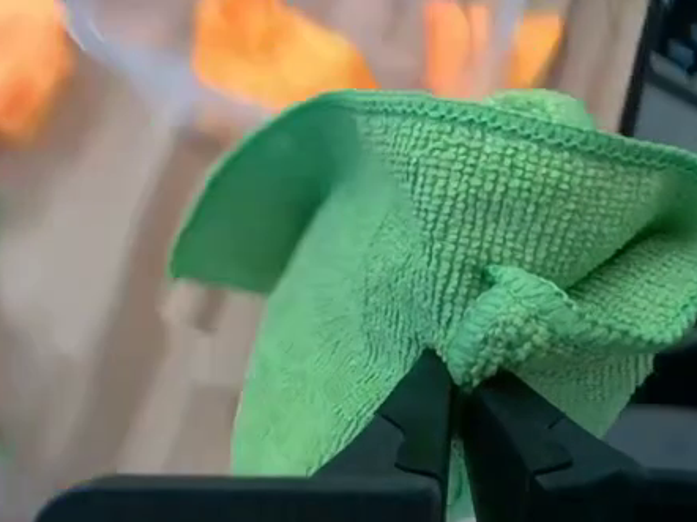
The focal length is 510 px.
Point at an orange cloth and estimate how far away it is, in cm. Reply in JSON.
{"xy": [272, 57], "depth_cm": 43.1}
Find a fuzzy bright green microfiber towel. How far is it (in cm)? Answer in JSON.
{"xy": [489, 234], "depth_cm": 10.6}
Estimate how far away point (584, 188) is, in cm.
10.3
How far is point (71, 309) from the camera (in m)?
0.39
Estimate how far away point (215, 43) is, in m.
0.43
